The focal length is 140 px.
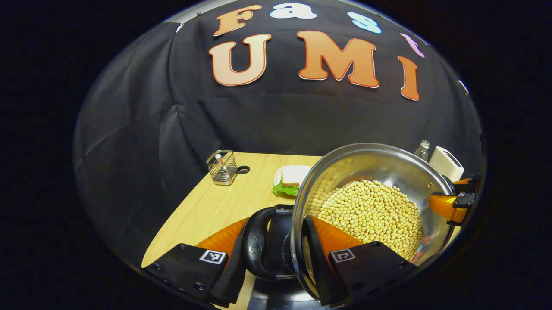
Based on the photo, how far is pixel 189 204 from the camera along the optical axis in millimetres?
372

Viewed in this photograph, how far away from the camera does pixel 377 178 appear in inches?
7.28

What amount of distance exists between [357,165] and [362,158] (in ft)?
0.052

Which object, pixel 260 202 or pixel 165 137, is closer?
pixel 260 202

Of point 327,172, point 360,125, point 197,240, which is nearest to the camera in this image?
point 327,172

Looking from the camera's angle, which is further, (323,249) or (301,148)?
(301,148)

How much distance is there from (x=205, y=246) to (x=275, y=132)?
58.6 centimetres

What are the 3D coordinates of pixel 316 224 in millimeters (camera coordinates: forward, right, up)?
(106, 37, -69)

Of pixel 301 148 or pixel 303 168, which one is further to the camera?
pixel 301 148

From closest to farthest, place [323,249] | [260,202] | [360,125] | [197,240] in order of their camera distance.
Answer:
[323,249] < [197,240] < [260,202] < [360,125]

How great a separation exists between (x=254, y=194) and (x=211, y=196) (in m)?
0.151

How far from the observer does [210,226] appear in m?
0.302

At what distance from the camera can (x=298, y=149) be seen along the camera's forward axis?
0.644m

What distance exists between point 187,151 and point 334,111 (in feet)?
2.729

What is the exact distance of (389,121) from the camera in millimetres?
432

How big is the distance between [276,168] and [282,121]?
0.745 feet

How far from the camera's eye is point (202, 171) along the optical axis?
0.869m

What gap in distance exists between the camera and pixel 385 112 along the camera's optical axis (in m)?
0.418

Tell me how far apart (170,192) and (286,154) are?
721 mm

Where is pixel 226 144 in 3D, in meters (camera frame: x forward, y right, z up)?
(0.724, -0.267, 0.072)

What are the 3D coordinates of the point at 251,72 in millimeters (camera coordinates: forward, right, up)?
(465, -98, 390)

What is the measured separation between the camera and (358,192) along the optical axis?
17.2 cm

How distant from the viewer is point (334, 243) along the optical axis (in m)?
0.071
